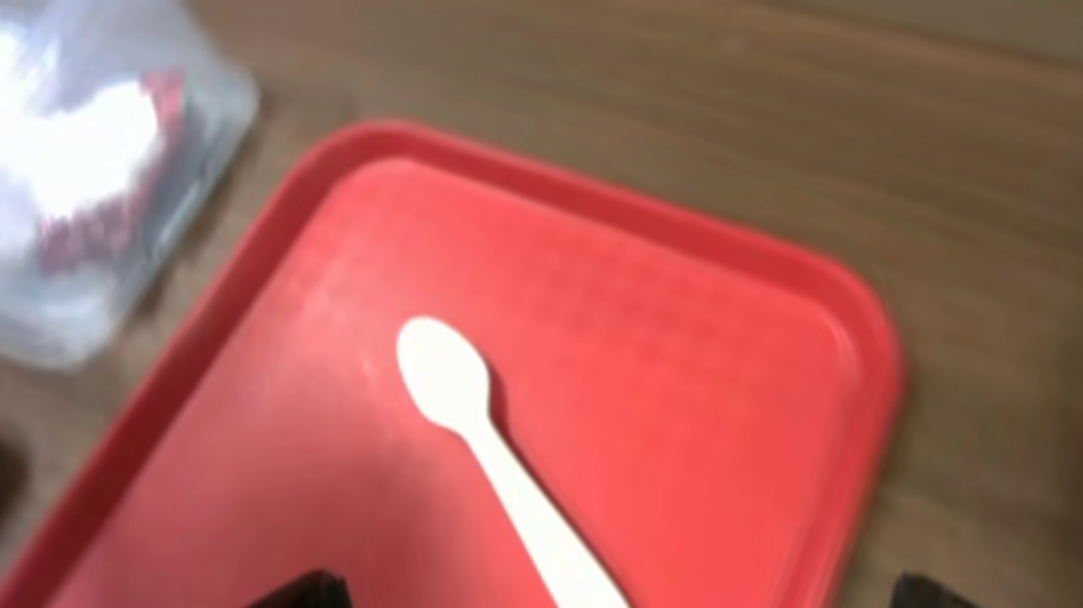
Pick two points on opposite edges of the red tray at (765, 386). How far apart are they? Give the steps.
Actual size ≈ 33.0 cm
Opposite edges: (114, 426), (893, 426)
Size in the image = 893 - 114 = 779 px
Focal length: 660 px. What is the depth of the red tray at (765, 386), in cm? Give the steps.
Depth = focal length × actual size / size in the image = 660 × 33.0 / 779 = 28.0 cm
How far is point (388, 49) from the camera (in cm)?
37.0
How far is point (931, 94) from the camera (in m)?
0.320
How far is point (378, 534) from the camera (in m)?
0.269
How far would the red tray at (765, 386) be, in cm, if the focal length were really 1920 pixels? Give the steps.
Depth = focal length × actual size / size in the image = 1920 × 33.0 / 779 = 81.3 cm
